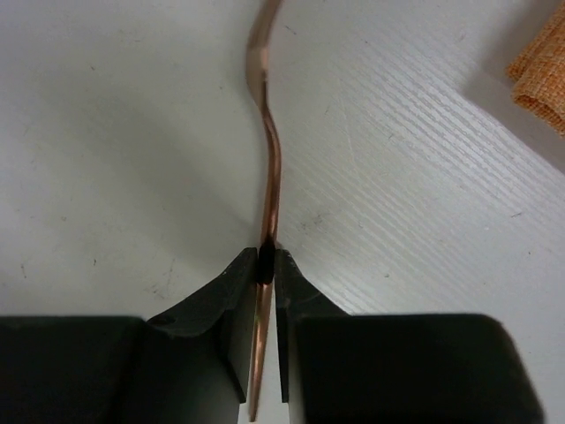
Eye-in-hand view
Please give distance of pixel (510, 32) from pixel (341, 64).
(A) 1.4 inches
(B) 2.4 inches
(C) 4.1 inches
B
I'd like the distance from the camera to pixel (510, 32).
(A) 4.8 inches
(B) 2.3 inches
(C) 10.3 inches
A
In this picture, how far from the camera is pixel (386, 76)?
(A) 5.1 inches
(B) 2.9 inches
A
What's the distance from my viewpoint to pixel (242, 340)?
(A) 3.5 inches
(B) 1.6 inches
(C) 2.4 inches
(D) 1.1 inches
A
